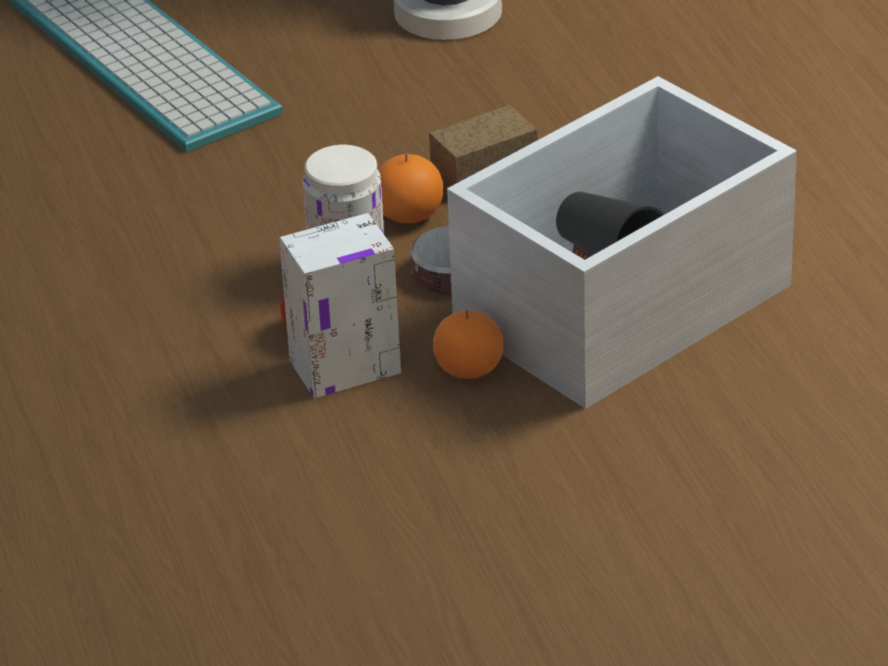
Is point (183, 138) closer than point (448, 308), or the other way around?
point (448, 308)

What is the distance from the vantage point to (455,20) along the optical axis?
3.56 meters

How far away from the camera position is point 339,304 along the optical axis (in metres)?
2.98

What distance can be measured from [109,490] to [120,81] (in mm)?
728

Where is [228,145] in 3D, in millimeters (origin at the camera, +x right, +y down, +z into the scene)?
(-246, -213, 3414)

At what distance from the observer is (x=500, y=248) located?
3000 millimetres

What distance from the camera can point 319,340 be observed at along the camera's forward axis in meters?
3.00

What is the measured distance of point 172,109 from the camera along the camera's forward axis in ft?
11.31

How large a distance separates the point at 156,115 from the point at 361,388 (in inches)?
21.97

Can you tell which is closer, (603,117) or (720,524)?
(720,524)

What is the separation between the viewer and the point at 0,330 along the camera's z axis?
314.8 centimetres

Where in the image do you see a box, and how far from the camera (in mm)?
[340,304], 2983 mm

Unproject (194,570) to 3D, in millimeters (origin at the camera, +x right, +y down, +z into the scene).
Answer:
(-236, 224, 2835)

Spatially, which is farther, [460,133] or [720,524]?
[460,133]

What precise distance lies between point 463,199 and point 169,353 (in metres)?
0.35

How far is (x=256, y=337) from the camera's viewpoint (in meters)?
3.12

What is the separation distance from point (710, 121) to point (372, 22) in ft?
2.07

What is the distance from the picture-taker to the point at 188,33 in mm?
3586
